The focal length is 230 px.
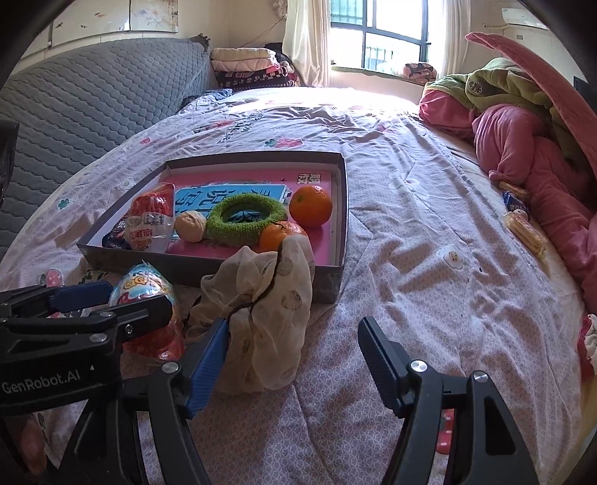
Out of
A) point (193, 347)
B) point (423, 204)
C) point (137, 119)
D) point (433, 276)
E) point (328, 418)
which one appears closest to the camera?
point (193, 347)

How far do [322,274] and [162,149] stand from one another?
0.522 m

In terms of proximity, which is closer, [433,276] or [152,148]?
[433,276]

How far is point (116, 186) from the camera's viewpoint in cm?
31.4

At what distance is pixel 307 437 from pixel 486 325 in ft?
0.552

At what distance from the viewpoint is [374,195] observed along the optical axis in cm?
26.5

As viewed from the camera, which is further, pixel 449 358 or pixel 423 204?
pixel 423 204

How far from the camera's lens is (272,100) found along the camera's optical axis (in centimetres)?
74.5

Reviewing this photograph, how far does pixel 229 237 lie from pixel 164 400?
0.150m

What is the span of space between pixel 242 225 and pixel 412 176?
0.943 ft

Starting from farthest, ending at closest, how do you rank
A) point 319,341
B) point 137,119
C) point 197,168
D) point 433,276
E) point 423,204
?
point 137,119 → point 197,168 → point 423,204 → point 433,276 → point 319,341

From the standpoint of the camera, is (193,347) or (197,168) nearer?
(193,347)

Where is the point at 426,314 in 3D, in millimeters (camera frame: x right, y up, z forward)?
(101, -42, 155)

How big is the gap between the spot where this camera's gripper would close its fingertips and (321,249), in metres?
0.082

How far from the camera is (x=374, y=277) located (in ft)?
0.592

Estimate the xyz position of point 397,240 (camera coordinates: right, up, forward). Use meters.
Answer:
(0.098, 0.020, 0.206)

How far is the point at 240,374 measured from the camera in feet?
0.353

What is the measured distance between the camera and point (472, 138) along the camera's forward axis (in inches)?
20.82

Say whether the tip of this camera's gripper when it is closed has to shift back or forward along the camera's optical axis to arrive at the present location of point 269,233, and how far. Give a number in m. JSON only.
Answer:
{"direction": "forward", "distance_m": 0.042}

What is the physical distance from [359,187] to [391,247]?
0.121m

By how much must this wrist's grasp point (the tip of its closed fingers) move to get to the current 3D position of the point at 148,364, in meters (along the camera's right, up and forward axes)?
(-0.110, -0.039, 0.001)

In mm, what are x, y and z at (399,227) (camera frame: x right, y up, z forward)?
(109, 36, 225)

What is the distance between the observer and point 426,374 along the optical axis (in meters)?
0.066

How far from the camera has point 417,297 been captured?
0.169m

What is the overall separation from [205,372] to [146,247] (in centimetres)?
14.4

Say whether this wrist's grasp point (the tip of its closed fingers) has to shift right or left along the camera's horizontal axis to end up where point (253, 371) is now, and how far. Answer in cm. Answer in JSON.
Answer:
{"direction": "left", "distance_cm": 2.3}

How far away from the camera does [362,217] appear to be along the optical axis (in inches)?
9.44
